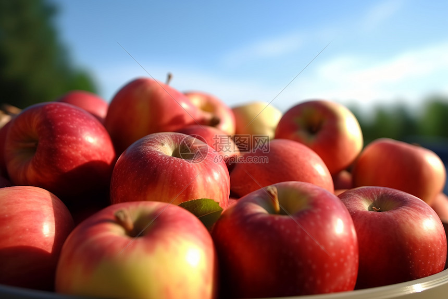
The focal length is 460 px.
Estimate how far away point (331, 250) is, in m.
0.224
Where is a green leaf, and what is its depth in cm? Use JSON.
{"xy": [204, 210], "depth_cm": 26.2}
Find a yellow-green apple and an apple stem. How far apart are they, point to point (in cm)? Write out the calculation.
Yellow-green apple: at (139, 255), depth: about 20.4 cm
Apple stem: at (274, 197), depth: about 24.3 cm
Gap in the image plane: about 6.8 cm
Depth gap = 24.3 - 20.4 = 3.9 cm
Distance = sqrt(gap in the image plane^2 + depth gap^2) = sqrt(6.8^2 + 3.9^2) = 7.8 cm
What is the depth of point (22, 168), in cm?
32.0
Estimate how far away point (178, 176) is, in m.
0.272
